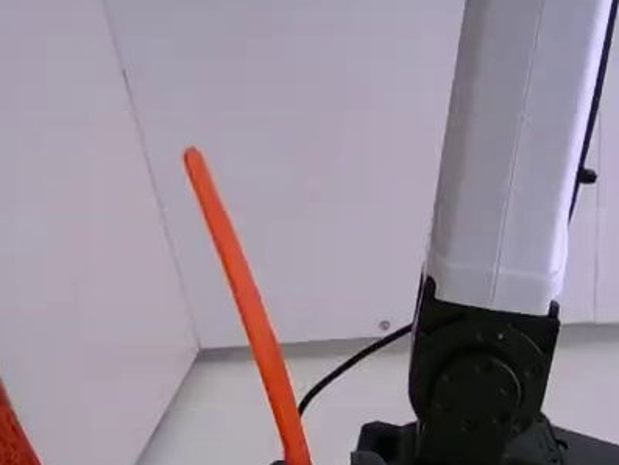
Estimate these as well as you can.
[request] Is the point at (565, 178) in front of the point at (286, 36), as seen from the camera? (Y/N)
[reply] Y
[request] the depth at the point at (270, 241)? Give it in inches. Answer in a sentence.
[reply] It's roughly 35.0in from the lens.
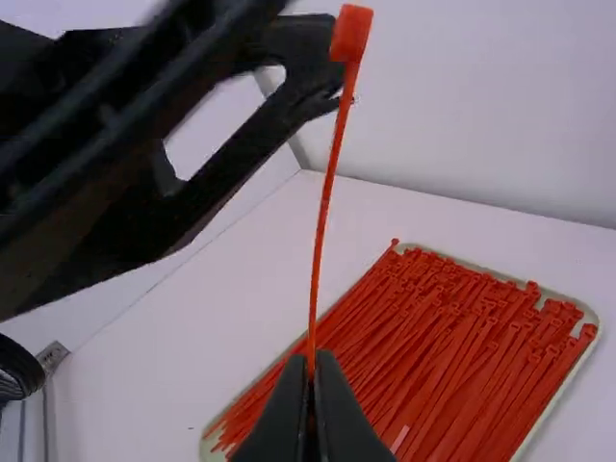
[request] Is the tray located at (589, 317) in front of the point at (168, 361), as seen from the camera? (Y/N)
[reply] Y
[request] the depth at the point at (308, 91)? Give it in inches. Answer in a sentence.
[reply] It's roughly 3.3in from the lens.
